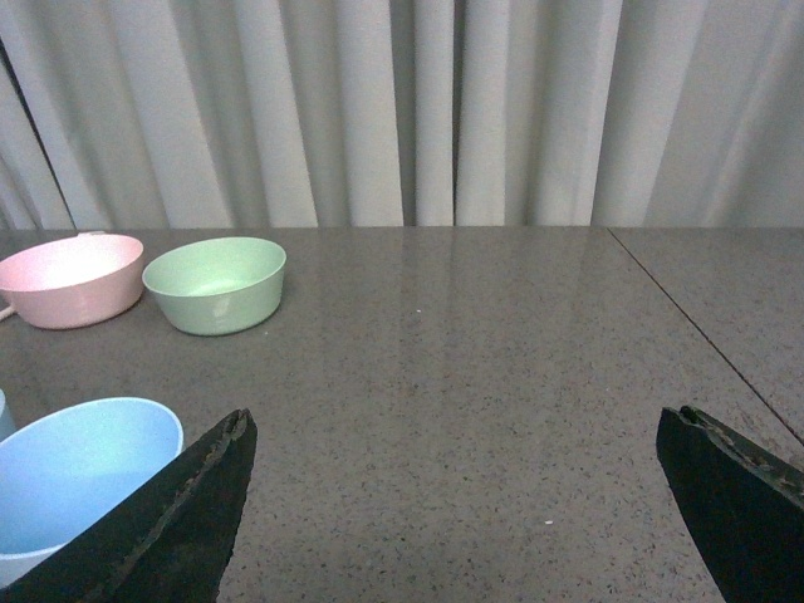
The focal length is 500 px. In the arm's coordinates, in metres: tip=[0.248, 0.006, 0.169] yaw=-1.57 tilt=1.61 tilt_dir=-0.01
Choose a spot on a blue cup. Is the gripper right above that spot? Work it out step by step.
Blue cup: at (77, 470)
Where the gripper would land: below the picture
Offset right in the picture ≈ -0.157 m
Offset up in the picture ≈ 0.084 m
Picture right, in the arm's axes = (cos(yaw), sin(yaw)) = (cos(-1.57), sin(-1.57)) = (0.001, -1.000)
Picture up, in the arm's axes = (-sin(yaw), cos(yaw)) = (1.000, 0.001)
Move = offset right × picture right + offset up × picture up = -0.157 × (0.001, -1.000) + 0.084 × (1.000, 0.001) = (0.084, 0.157) m
Target = tip + move = (0.248, 0.006) + (0.084, 0.157) = (0.332, 0.163) m
Length of the move = √(0.084² + 0.157²) = 0.178 m
Lined up (within 0.02 m)? 0.178 ≥ 0.02, so no
